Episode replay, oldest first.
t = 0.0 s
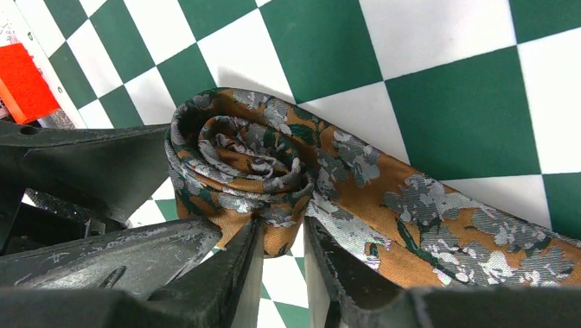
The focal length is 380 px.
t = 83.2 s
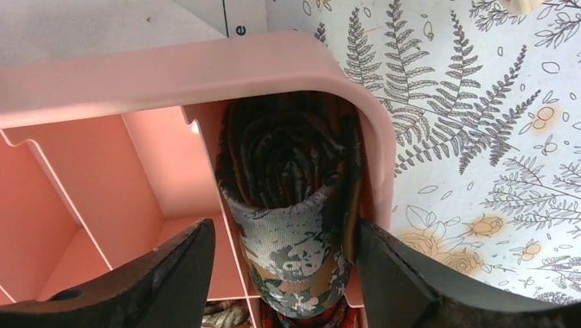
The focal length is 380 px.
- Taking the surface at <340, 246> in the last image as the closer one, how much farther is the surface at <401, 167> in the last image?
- 8.2 cm
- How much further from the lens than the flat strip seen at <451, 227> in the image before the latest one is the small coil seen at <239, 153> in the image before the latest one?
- 2.3 cm
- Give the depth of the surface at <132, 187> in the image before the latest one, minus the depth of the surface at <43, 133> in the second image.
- 5.1 cm
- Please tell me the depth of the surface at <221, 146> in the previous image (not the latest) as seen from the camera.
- 14.6 cm
